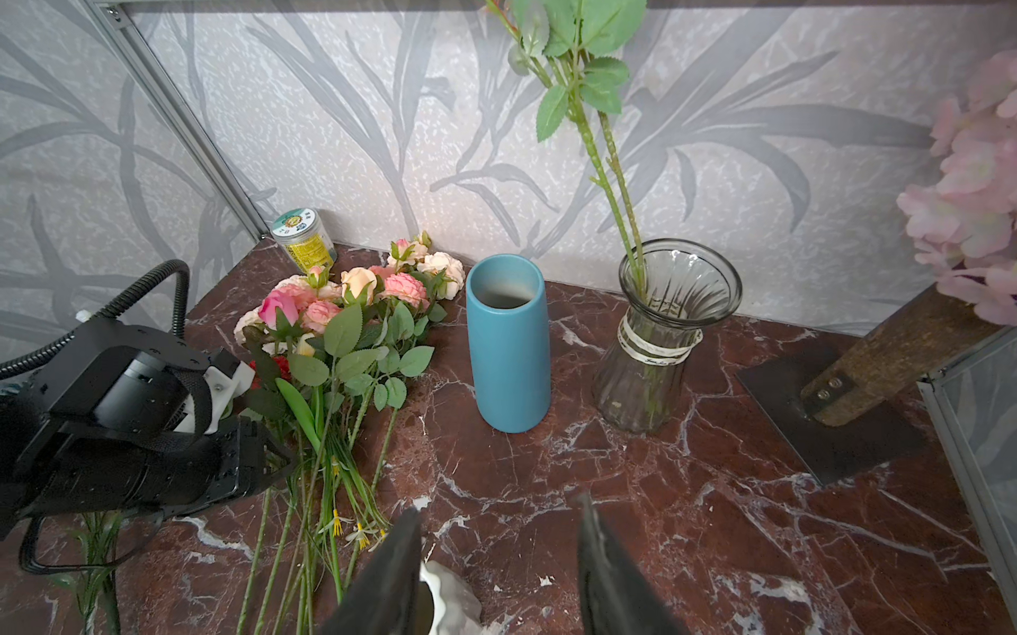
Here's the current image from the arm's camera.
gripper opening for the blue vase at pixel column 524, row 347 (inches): 3.1
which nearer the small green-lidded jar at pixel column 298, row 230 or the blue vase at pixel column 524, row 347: blue vase
